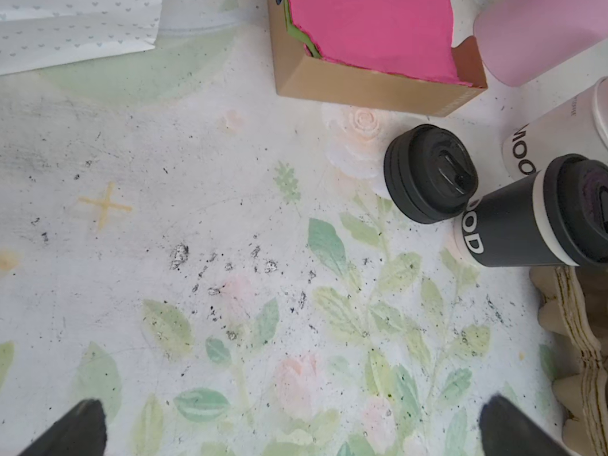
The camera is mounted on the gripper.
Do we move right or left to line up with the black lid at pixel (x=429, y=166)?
Right.
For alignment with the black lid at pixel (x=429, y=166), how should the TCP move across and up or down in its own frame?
Right 12.0 cm; down 4.1 cm.
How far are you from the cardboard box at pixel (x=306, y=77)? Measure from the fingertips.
27.0 cm.
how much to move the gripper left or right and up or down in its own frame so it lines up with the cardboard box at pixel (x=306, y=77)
Right 0.8 cm; up 3.1 cm.
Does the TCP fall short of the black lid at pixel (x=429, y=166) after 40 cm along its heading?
No.
